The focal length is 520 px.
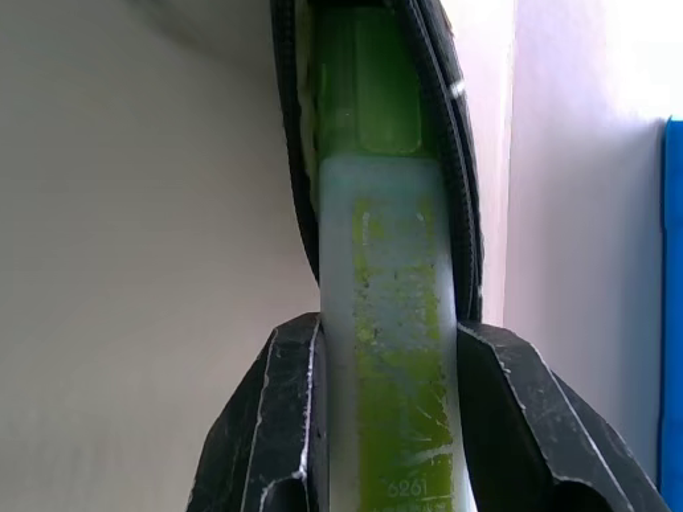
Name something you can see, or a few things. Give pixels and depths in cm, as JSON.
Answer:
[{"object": "highlighter", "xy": [392, 355], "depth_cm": 8.6}]

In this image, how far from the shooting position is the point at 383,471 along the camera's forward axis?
0.273 feet

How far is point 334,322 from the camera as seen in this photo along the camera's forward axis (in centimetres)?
8.7

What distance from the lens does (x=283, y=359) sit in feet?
0.25

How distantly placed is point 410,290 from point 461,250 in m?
0.01

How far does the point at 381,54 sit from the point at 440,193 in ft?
0.09

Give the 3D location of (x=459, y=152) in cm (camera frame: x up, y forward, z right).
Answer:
(1.8, 9.0, 2.0)

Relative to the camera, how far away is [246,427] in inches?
2.48

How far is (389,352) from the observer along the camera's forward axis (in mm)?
86

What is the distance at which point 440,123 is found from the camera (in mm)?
90

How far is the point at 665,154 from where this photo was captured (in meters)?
0.39

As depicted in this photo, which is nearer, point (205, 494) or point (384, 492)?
point (205, 494)

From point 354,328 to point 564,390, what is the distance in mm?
34

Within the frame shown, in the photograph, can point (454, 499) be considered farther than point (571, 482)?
Yes

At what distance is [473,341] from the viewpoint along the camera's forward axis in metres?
0.08

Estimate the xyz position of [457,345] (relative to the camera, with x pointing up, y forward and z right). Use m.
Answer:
(-0.015, 0.088, 0.020)
